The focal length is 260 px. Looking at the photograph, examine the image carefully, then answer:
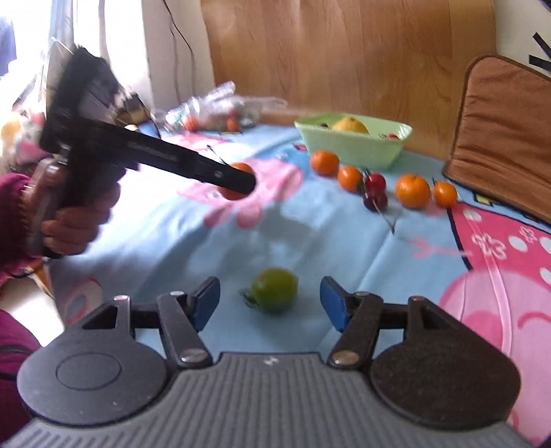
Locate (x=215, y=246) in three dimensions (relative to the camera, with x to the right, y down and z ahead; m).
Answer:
(-0.050, 0.019, 0.218)

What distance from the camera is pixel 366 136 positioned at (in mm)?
298

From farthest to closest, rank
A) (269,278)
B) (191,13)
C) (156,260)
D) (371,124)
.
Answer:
1. (191,13)
2. (371,124)
3. (156,260)
4. (269,278)

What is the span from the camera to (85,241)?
15.9cm

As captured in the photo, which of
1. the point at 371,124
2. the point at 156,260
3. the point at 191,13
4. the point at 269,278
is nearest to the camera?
the point at 269,278

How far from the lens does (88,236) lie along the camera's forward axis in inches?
6.23

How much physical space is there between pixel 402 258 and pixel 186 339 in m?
0.19

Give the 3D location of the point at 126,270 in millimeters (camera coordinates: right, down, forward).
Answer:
(-124, 39, 189)

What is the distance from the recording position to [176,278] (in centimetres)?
18.3

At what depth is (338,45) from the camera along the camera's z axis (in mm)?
411

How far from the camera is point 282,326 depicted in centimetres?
14.3

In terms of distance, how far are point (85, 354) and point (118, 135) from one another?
13.2 centimetres

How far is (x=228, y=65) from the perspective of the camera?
0.60 meters

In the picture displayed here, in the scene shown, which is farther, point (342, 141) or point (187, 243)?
point (342, 141)

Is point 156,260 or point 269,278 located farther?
point 156,260

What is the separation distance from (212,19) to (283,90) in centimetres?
32.9

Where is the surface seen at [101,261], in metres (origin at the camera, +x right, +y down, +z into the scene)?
(-0.161, 0.035, 0.199)

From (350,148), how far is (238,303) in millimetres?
258

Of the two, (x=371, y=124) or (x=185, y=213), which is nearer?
(x=185, y=213)

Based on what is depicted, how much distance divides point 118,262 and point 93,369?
0.596 feet

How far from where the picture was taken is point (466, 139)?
34.5 centimetres

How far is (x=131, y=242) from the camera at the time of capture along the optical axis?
22.8cm

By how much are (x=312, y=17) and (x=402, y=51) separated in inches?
8.22
